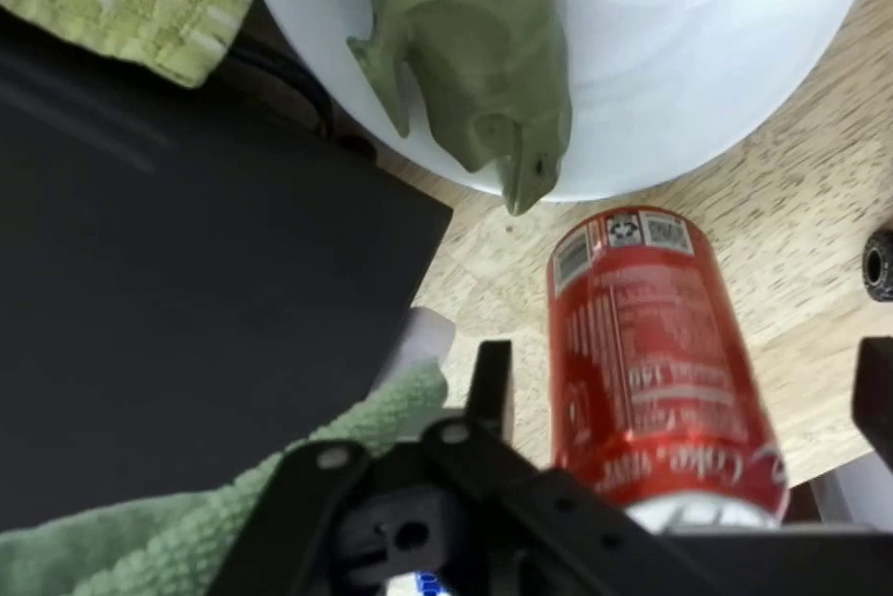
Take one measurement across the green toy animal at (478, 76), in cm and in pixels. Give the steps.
Real span ≈ 5.7 cm
Opposite edges: (364, 76), (567, 76)
Span in the image = 567 − 364 = 203 px
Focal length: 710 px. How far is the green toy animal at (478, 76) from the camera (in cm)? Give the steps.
Depth = focal length × real span ÷ span in the image = 710 × 5.7 ÷ 203 = 19.9 cm
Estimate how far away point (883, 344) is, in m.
0.151
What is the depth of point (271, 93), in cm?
23.0
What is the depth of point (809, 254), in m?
0.287
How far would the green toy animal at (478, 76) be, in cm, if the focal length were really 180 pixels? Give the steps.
Depth = focal length × real span ÷ span in the image = 180 × 5.7 ÷ 203 = 5.1 cm
